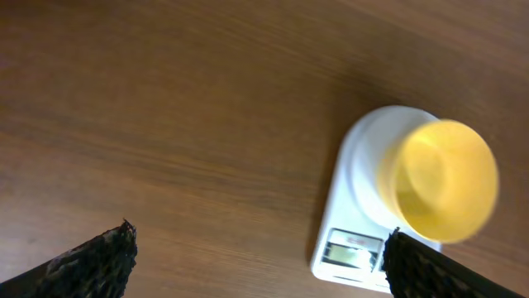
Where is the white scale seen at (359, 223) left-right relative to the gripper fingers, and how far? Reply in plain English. The left/right gap between the gripper fingers and the white scale seen at (359, 223) measures 10.9 centimetres to the right.
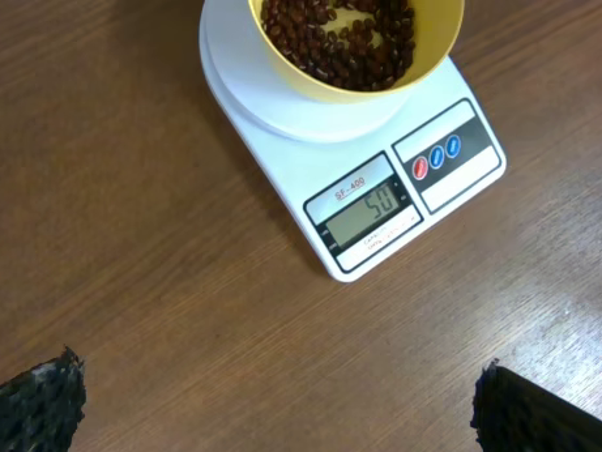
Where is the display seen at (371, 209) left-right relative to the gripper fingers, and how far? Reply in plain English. The left/right gap between the gripper fingers and the display seen at (371, 209) measures 5.7 centimetres to the right.
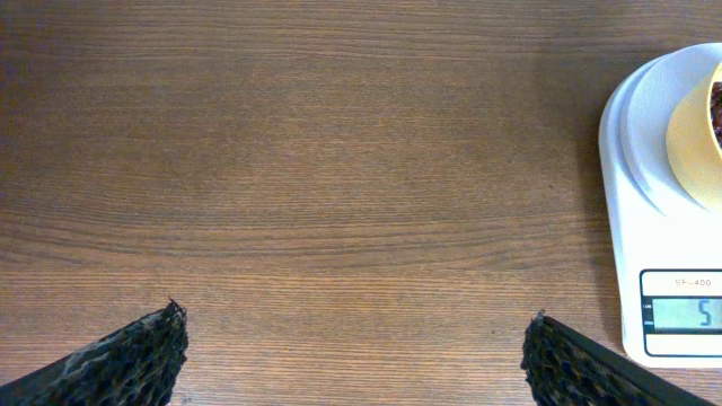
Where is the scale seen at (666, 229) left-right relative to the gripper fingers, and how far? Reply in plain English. The left/right gap between the gripper fingers and the scale seen at (666, 229) measures 20.4 centimetres to the right.
